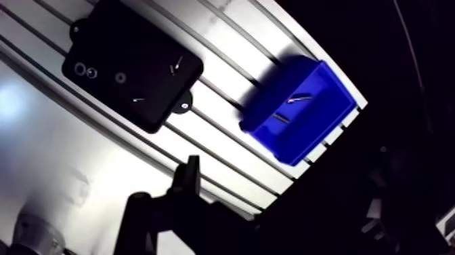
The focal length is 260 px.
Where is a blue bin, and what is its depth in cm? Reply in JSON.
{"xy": [290, 124], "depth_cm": 46.3}
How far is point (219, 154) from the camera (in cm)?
47.9
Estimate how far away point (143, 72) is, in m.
0.396
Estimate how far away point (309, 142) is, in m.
0.412
